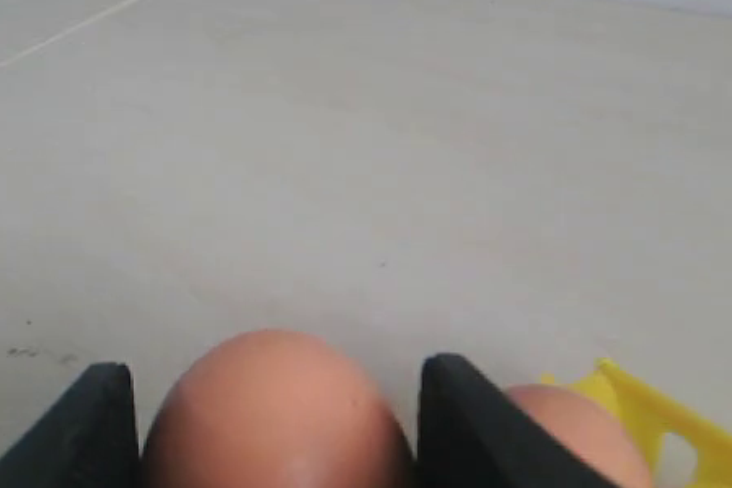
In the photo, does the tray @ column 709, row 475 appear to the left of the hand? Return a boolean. False
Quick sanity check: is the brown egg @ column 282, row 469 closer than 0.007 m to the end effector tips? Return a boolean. False
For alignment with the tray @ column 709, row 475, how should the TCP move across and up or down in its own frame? Right 9.5 cm, then down 4.5 cm.
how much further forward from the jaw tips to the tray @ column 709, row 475 4.1 cm.
